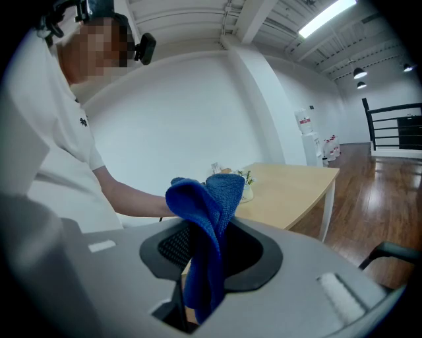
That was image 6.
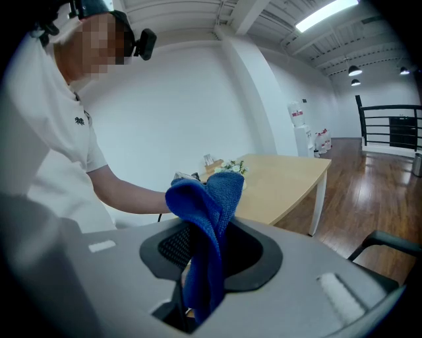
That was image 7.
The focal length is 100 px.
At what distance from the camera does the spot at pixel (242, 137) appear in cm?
128.7

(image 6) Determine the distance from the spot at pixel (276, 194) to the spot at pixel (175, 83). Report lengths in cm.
162.7

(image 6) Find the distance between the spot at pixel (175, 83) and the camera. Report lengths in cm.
104.8

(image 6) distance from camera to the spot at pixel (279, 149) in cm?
116.0

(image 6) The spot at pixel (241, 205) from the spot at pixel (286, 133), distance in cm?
121.9

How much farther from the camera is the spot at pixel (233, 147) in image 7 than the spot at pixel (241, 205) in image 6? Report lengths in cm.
74.7

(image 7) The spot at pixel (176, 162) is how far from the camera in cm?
110.7

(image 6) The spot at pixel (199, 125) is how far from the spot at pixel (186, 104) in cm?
34.2

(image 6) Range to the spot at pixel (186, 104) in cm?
109.9

